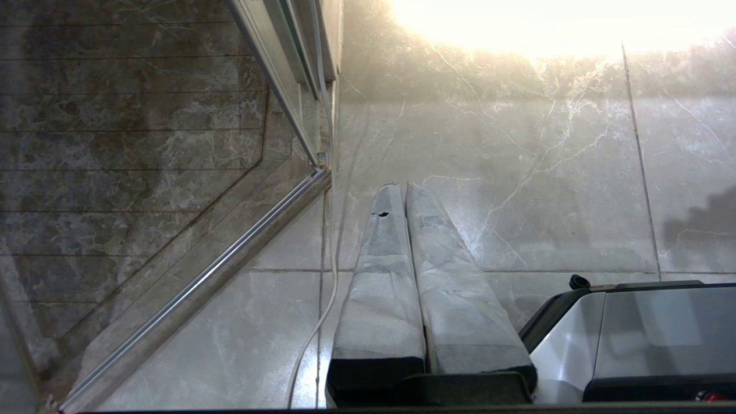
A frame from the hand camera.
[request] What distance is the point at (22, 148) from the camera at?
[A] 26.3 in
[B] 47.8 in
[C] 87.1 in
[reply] A
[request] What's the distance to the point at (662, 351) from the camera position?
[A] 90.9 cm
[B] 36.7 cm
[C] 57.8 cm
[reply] B
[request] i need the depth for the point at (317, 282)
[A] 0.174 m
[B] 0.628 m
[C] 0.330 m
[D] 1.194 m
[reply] B
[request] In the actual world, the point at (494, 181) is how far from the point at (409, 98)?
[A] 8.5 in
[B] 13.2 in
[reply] A
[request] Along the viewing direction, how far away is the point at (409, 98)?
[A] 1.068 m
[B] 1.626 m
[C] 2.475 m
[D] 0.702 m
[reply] D
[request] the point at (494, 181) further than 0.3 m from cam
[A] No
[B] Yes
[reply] B
